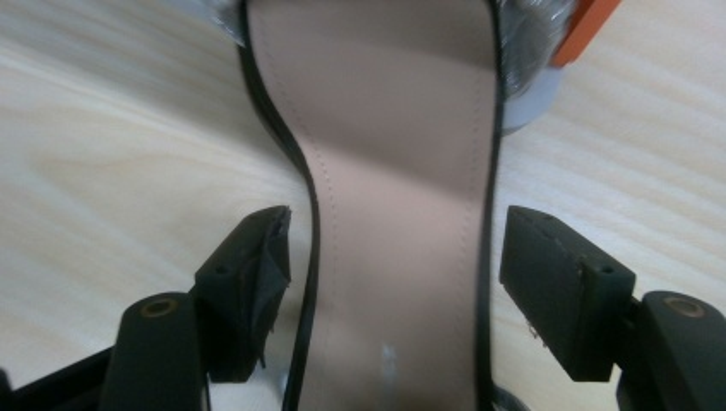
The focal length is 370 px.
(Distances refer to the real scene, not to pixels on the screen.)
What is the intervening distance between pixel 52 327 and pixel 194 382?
12.7 cm

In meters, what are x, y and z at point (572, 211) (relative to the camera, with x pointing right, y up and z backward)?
(0.079, -0.002, -0.140)

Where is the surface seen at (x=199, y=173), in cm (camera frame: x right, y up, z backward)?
(-6.1, 1.2, -13.9)

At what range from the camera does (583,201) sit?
14.0 cm

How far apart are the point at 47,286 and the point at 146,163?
0.058 m

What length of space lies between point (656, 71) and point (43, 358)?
0.836 feet

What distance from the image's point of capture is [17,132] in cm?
13.9

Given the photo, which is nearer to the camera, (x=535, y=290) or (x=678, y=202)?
(x=535, y=290)

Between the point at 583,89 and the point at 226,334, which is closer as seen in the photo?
the point at 226,334

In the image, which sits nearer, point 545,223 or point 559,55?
point 545,223

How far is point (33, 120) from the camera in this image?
0.457 ft

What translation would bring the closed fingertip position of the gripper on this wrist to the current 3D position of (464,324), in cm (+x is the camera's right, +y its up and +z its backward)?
(2.3, -3.1, -0.3)

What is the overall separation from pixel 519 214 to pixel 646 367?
0.134 feet

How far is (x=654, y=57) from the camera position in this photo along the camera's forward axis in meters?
0.144

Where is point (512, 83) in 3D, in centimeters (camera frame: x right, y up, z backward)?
(5.0, 4.1, -12.4)

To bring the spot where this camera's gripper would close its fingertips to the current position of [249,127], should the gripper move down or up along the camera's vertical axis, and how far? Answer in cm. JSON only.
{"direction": "up", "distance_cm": 3.6}

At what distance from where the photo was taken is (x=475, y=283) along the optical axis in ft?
0.369

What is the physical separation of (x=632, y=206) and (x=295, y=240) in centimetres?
12.8

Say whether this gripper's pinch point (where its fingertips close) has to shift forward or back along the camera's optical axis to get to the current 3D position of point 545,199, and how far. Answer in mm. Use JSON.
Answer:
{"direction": "forward", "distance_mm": 28}

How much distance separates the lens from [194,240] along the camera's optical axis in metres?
0.138

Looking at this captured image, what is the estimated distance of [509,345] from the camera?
0.137 metres

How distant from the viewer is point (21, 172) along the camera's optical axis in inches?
5.44

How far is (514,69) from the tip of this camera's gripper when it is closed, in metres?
0.066

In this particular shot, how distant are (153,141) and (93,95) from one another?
0.096ft

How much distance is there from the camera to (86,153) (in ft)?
0.456
